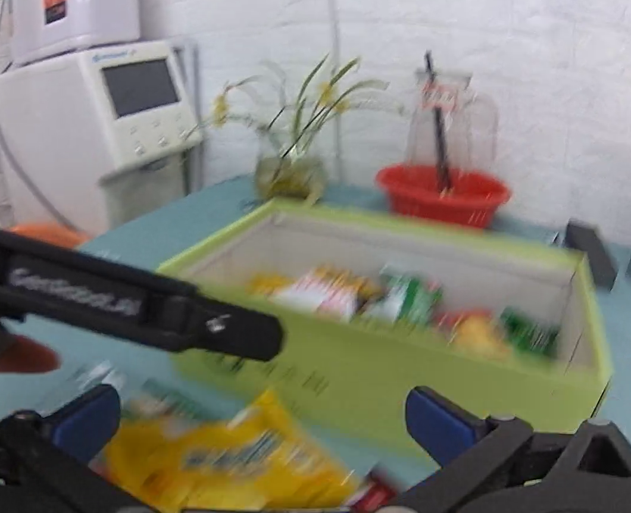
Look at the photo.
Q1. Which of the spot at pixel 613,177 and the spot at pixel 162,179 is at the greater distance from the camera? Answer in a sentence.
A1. Of the pair the spot at pixel 613,177 and the spot at pixel 162,179, the one farther out is the spot at pixel 162,179.

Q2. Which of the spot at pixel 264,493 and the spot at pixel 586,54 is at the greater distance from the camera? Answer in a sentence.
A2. Of the pair the spot at pixel 264,493 and the spot at pixel 586,54, the one farther out is the spot at pixel 586,54.

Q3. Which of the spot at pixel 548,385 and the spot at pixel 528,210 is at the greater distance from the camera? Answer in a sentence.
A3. Of the pair the spot at pixel 548,385 and the spot at pixel 528,210, the one farther out is the spot at pixel 528,210.

